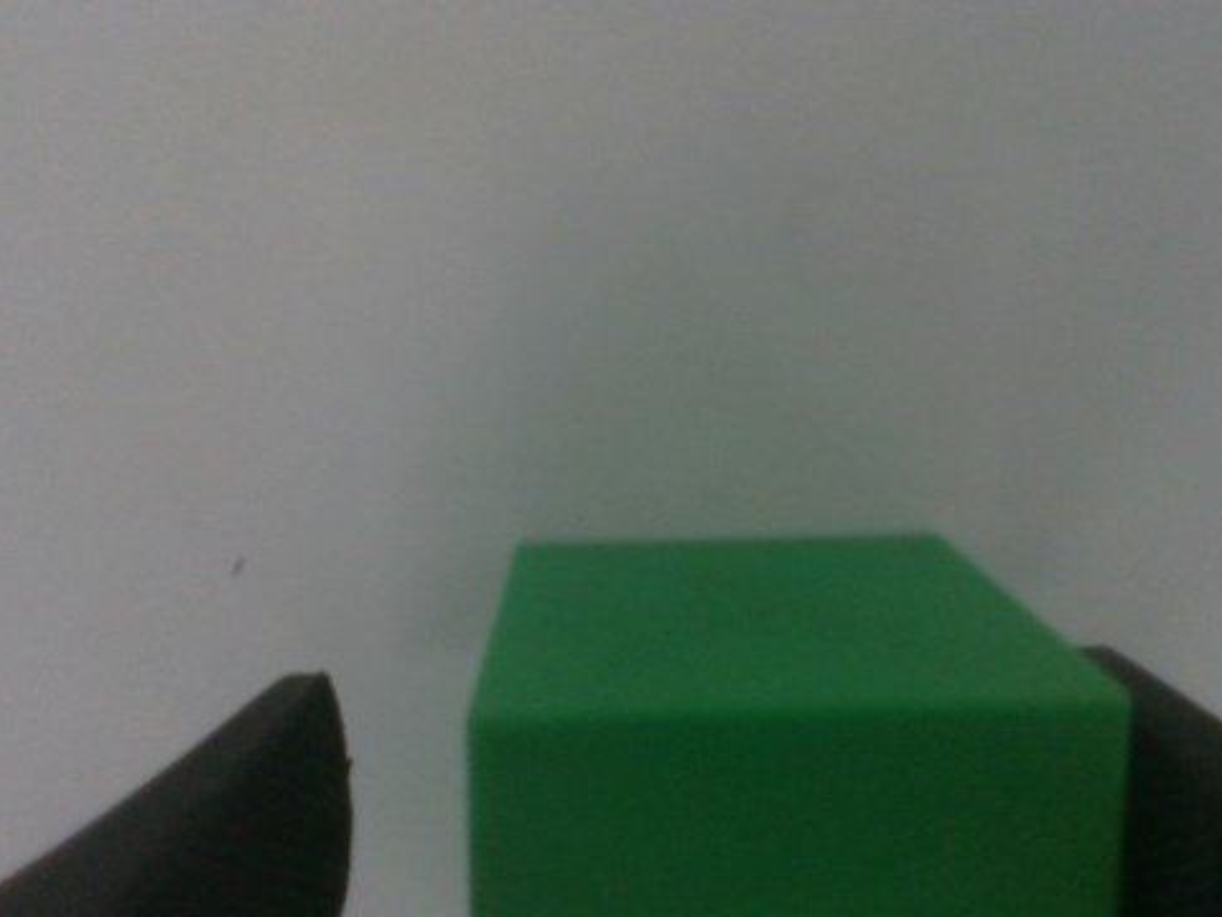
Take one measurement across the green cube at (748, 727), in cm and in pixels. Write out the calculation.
Real span ≈ 5.7 cm
Endpoints: (469, 727), (1126, 727)
Span in the image = 1126 − 469 = 657 px
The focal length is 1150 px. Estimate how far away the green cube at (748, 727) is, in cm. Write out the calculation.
Distance = focal length × real span ÷ span in the image = 1150 × 5.7 ÷ 657 = 10.0 cm
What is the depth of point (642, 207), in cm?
13.9
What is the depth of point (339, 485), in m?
0.140
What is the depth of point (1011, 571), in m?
0.147
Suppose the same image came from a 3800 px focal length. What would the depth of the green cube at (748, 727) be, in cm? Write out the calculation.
Distance = focal length × real span ÷ span in the image = 3800 × 5.7 ÷ 657 = 33.0 cm
